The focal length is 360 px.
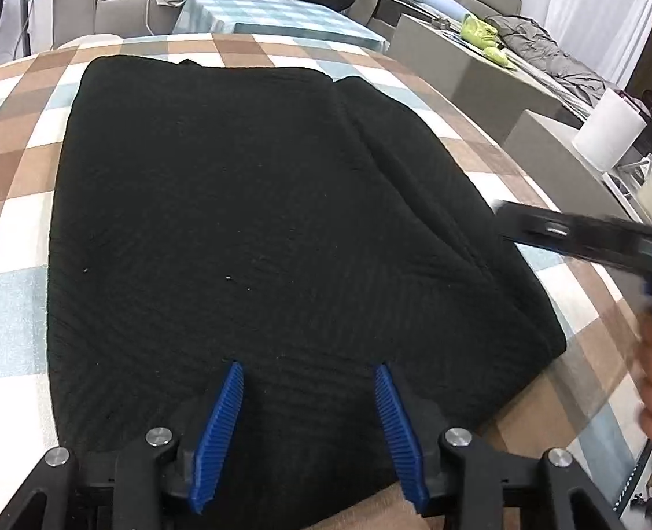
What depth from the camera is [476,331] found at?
18.1cm

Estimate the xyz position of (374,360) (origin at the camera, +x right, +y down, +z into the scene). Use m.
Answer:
(0.022, 0.043, 0.157)

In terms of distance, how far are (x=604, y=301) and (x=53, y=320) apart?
45.3 centimetres

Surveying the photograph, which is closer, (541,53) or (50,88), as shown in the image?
(50,88)

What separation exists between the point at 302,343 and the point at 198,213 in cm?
9.2

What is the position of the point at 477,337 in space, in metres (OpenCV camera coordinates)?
(0.083, 0.038, 0.179)

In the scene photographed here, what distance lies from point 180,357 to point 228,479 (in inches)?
2.09

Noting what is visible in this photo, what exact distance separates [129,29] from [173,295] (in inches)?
72.86

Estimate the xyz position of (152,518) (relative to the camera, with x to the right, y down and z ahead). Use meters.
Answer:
(-0.030, 0.045, 0.046)

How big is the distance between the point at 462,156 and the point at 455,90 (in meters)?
0.588

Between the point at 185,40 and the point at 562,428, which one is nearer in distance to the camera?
the point at 562,428

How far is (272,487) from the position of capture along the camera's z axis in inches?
4.47

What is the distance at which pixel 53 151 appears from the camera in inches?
8.65

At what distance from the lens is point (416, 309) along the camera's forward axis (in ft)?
0.597

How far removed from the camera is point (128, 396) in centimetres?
11.4

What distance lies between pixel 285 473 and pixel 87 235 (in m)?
0.143

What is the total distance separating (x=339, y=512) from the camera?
126 millimetres

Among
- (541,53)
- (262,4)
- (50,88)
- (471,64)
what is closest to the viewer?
(50,88)

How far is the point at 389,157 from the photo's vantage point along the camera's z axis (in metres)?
0.259

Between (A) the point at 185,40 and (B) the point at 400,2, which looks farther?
(B) the point at 400,2

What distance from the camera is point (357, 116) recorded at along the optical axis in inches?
11.75

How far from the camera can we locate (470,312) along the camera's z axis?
0.187m

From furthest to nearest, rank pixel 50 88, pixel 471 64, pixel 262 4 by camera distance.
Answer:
pixel 262 4
pixel 471 64
pixel 50 88
